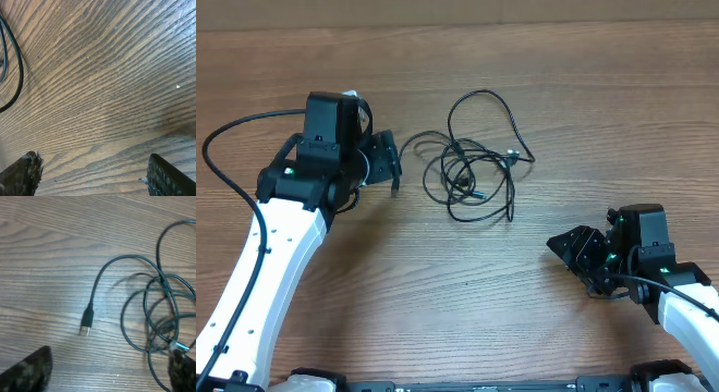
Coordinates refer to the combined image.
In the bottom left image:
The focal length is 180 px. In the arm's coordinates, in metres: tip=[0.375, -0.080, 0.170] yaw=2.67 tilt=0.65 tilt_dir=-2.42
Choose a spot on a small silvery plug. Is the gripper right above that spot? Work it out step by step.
Small silvery plug: pixel (85, 328)
Spot straight below the gripper: (80, 333)
Error right in the picture ≈ 0.006 m
Error up in the picture ≈ 0.008 m
Picture right, in the arm's axes = (cos(yaw), sin(yaw)) = (cos(2.67), sin(2.67)) = (-0.891, 0.454)
Picture up, in the arm's axes = (-sin(yaw), cos(yaw)) = (-0.454, -0.891)
Move = error right × picture right + error up × picture up = 0.006 × (-0.891, 0.454) + 0.008 × (-0.454, -0.891) = (-0.009, -0.004) m
Goal = tip + move = (0.375, -0.080) + (-0.009, -0.004) = (0.366, -0.084) m
Length of the move = √((-0.009)² + (-0.004)²) = 0.010 m
Lined up (within 0.02 m)? 0.010 < 0.02, so yes
